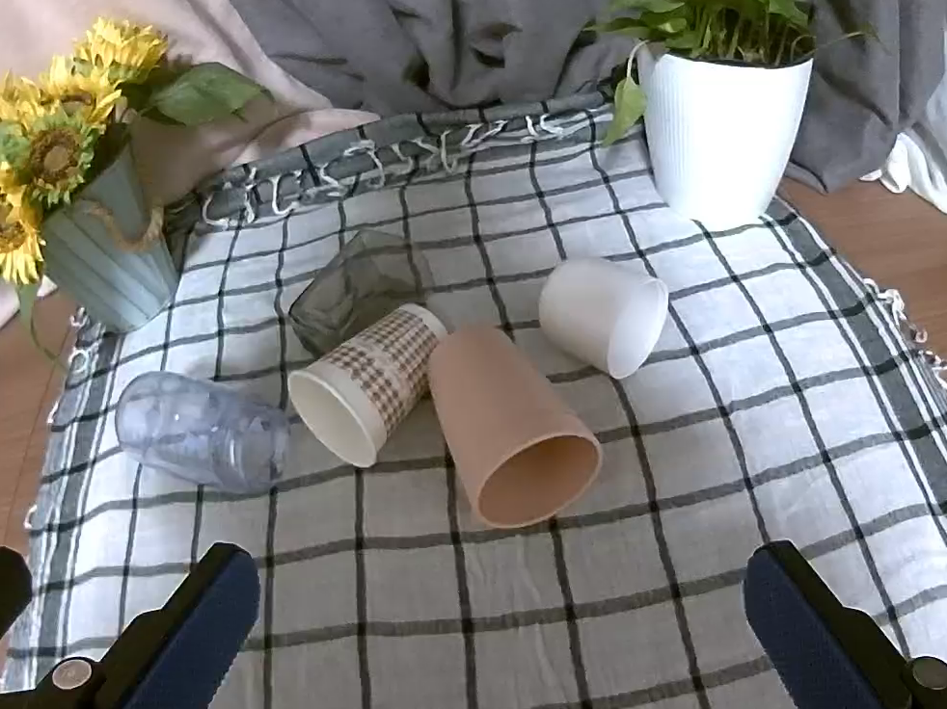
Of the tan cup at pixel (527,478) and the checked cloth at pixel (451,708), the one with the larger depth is the tan cup.
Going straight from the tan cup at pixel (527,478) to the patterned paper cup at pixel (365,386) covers 108 millimeters.
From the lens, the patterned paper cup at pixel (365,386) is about 338 millimeters away.
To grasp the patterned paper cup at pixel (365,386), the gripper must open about 59 millimeters.
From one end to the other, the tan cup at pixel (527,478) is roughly 120 millimeters.
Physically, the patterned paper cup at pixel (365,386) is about 109 millimeters in length.
